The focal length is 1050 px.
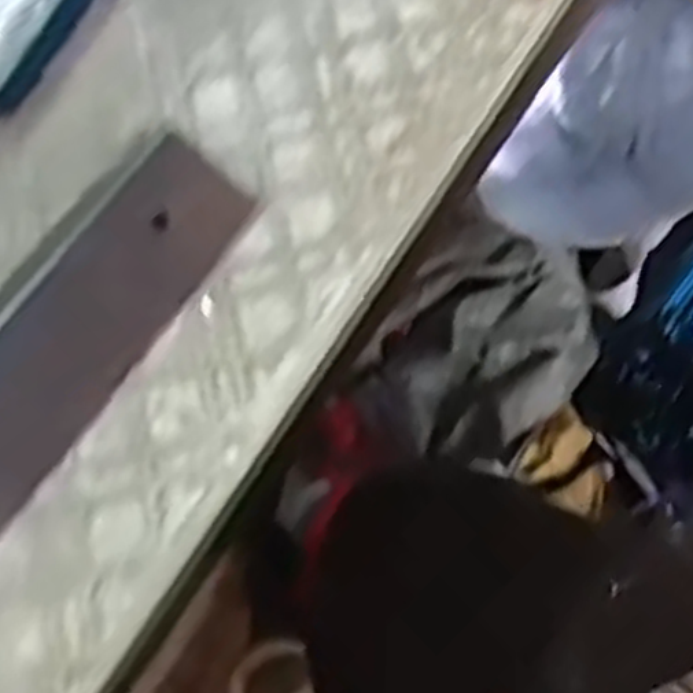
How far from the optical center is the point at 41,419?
0.303 metres

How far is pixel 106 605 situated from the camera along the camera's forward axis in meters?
0.288

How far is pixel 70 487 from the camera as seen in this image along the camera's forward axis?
0.302m

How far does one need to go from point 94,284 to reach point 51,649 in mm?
99

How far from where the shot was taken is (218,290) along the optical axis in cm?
31.9

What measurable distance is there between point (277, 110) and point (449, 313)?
59.3 cm

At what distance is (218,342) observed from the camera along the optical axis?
0.312 meters

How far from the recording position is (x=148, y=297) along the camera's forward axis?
31.5cm

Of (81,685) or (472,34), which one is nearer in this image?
(81,685)

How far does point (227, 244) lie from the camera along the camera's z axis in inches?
12.69

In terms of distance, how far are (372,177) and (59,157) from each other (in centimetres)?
9.8

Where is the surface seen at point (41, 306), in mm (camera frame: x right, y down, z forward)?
(-82, -11, 301)

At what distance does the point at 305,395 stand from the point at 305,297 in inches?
1.16

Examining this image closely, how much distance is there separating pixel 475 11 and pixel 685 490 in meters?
0.784

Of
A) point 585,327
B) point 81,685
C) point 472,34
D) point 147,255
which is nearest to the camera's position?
point 81,685

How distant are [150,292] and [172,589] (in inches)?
3.35

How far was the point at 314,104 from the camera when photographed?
13.43 inches

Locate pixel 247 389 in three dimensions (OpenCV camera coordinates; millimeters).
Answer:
(-27, 12, 306)

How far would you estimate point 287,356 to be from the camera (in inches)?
12.16

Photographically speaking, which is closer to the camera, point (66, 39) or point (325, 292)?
point (325, 292)

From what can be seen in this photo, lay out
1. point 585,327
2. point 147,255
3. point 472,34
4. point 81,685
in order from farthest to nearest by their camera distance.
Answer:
point 585,327, point 472,34, point 147,255, point 81,685

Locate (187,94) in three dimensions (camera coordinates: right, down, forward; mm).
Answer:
(-50, -81, 346)

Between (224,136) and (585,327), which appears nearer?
(224,136)
